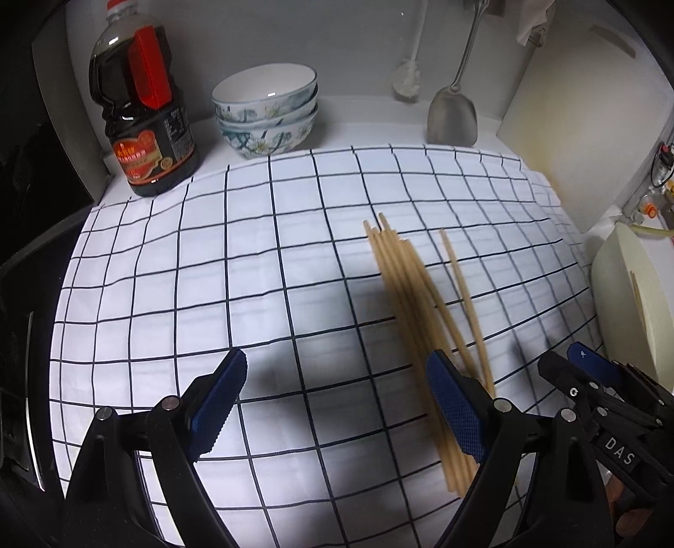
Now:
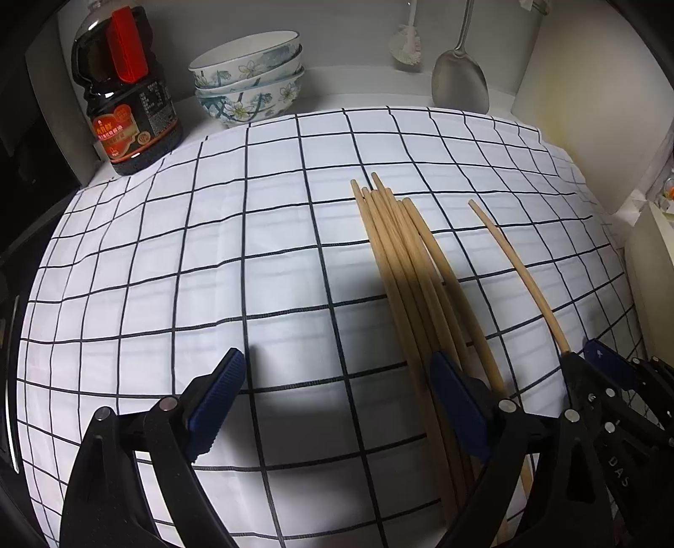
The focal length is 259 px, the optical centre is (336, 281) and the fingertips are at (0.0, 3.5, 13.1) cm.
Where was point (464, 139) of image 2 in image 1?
[454, 175]
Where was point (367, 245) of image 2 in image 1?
[379, 278]
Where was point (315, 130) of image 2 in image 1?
[330, 169]
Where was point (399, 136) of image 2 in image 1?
[400, 176]
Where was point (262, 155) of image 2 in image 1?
[286, 192]
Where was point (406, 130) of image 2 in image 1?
[406, 169]
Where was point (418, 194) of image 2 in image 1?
[416, 232]
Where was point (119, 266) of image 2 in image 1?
[161, 291]
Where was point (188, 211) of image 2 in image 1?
[225, 242]
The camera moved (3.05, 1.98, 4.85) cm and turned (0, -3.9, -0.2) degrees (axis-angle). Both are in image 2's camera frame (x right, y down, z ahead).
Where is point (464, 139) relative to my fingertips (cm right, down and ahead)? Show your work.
In image 1: (454, 175)
Lens distortion: too large to triangulate
Estimated depth ~ 22.4 cm
Right of the camera ~ 13.9 cm
Down from the camera ~ -15.4 cm
Offset = (right, down, depth) - fingertips = (13.9, -15.4, 22.4) - (0.0, 3.5, 13.1) = (13.9, -18.9, 9.3) cm
Between the fingers? no
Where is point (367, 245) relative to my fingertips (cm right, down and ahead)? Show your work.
In image 1: (379, 278)
Lens distortion: small
Corrected for the turn = (379, 278) rotated by (0, 3.9, 0.2) degrees = (397, 278)
Parallax in y = 278 - 245 = 33 px
Pixels from centre = 278 - 281 = -3 px
Depth = (focal length * move down - pixels from centre * move ahead) / parallax = (259 * 1.98 - (-3) * 4.85) / 33 = (512.82 - (-14.55)) / 33 = 527.37 / 33 = 16.0 cm
Right of the camera = (x - centre x) * depth / focal length = (367 - 336) * 16.0 / 259 = 1.9 cm
Down from the camera = (y - centre y) * depth / focal length = (245 - 281) * 16.0 / 259 = -2.2 cm
Offset = (right, down, depth) - fingertips = (1.9, -2.2, 16.0) - (0.0, 3.5, 13.1) = (1.9, -5.7, 2.9) cm
Between the fingers? no
